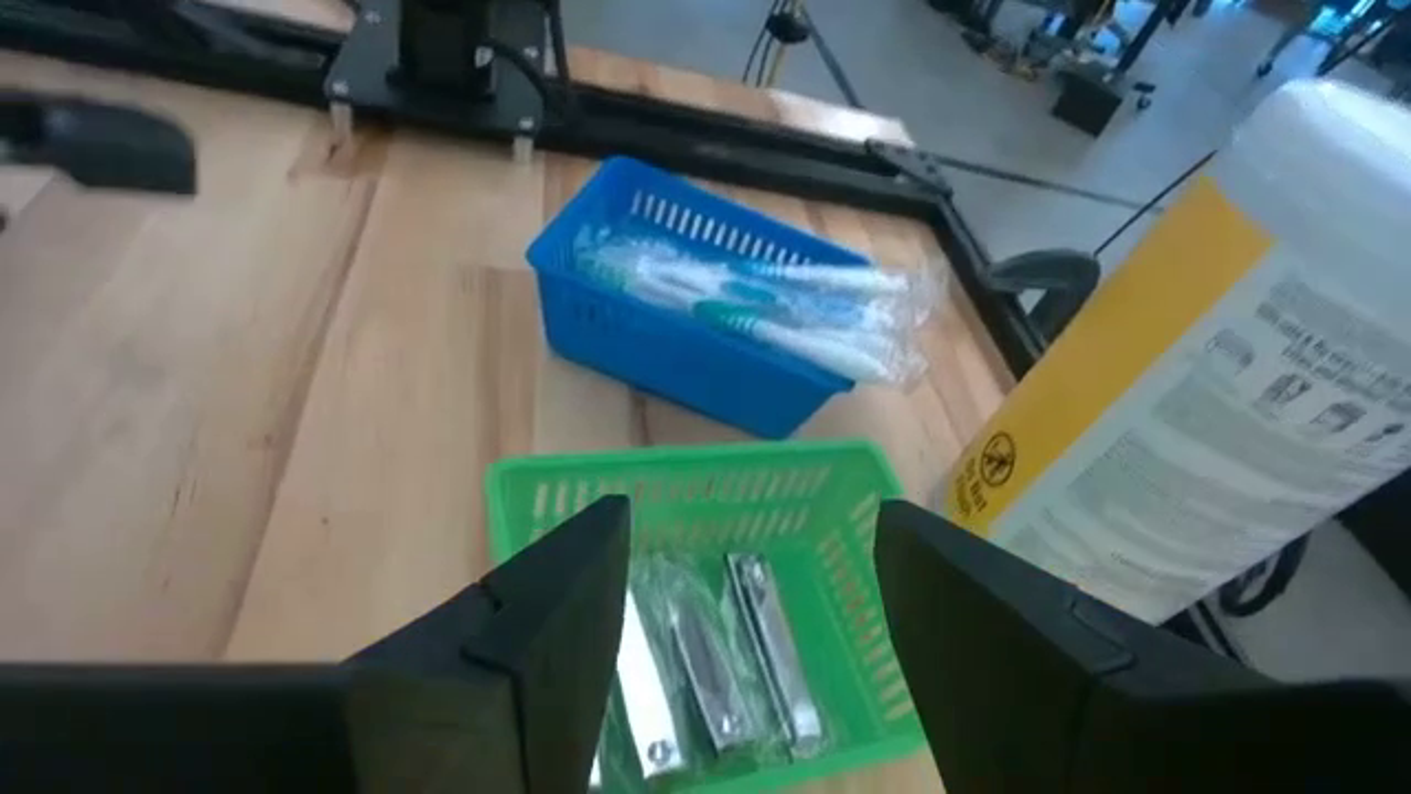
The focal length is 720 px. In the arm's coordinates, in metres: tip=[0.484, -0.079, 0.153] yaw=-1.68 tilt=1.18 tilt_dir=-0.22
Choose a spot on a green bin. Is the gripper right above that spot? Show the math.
Green bin: pixel (706, 497)
Where the gripper would land: below the image
Gap right in the image ≈ 0.025 m
Gap up in the image ≈ 0.101 m
Image right, in the arm's axes = (cos(yaw), sin(yaw)) = (cos(-1.68), sin(-1.68)) = (-0.109, -0.994)
Image up, in the arm's axes = (-sin(yaw), cos(yaw)) = (0.994, -0.109)
Move = gap right × image right + gap up × image up = 0.025 × (-0.109, -0.994) + 0.101 × (0.994, -0.109) = (0.098, -0.036) m
Goal = tip + move = (0.484, -0.079) + (0.098, -0.036) = (0.582, -0.115) m
Distance to move = √(0.098² + (-0.036)²) = 0.104 m
Lined up (within 0.02 m)? 0.104 ≥ 0.02, so no
